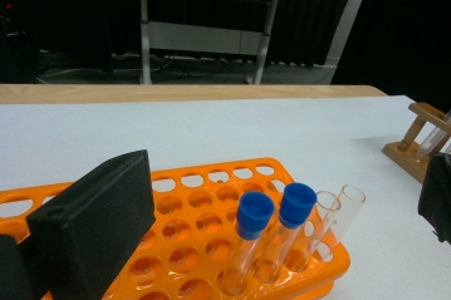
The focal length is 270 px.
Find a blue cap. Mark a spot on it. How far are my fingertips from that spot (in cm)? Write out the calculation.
Where the fingertips would meet: at (283, 169), depth ≈ 11.4 cm
Blue cap: at (256, 207), depth ≈ 12.3 cm
Forward = object depth - fingertip depth = 12.3 - 11.4 = 0.9 cm
Right of the fingertips ≈ -1.1 cm
Down from the fingertips ≈ 1.8 cm
Straight-line distance = √(forward² + right² + down²) = √(0.9² + (-1.1)² + 1.8²) = 2.3 cm
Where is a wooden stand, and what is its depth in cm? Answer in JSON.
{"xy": [401, 150], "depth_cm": 40.6}
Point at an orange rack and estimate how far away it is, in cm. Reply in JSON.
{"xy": [173, 266], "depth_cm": 16.7}
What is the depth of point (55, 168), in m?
0.262
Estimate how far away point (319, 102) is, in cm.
52.5
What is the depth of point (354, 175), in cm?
35.9
